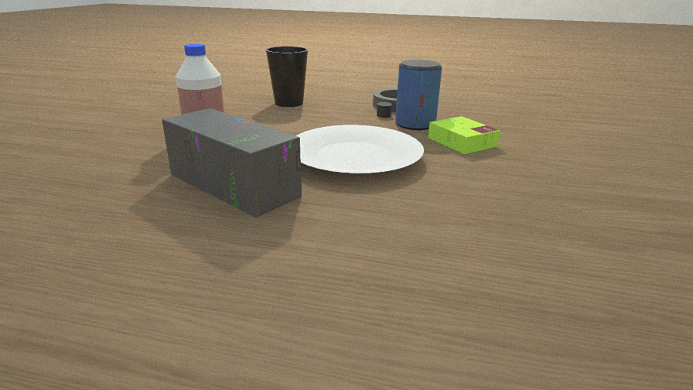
[request] Is the gap between the camera and the box at (463,135) smaller than 30cm?
a. Yes b. No
[reply] b
[request] The can at (418,94) — depth?
a. 154cm b. 309cm c. 38cm d. 77cm
[reply] d
[request] i need the depth for the cup at (288,74)
a. 126cm b. 89cm c. 179cm
[reply] b
[request] Along the viewing direction, how far away is the plate at (358,148)?
a. 267cm b. 137cm c. 519cm d. 70cm
[reply] d
[request] What's the camera depth reading for the spot at (382,270)?
a. 43cm b. 129cm c. 74cm
[reply] a
[request] distance from camera to the spot at (389,159)?
a. 202cm b. 66cm c. 116cm d. 38cm
[reply] b
[request] Check: the spot at (616,255) nearer than 110cm to camera?
a. Yes b. No
[reply] a
[request] Let me check the distance from the box at (463,135) to the cup at (288,74).
a. 38cm b. 64cm
[reply] a
